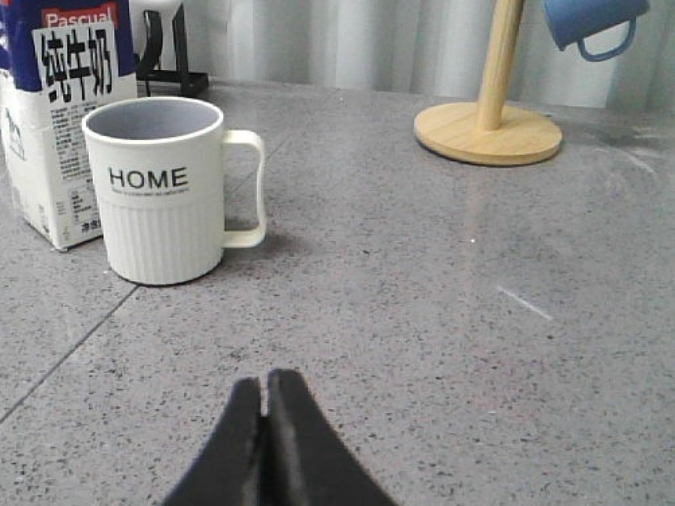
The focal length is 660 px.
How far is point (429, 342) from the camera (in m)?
0.356
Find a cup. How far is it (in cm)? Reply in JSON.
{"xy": [155, 147], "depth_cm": 35.7}
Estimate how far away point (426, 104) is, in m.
0.704
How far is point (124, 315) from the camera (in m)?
0.383
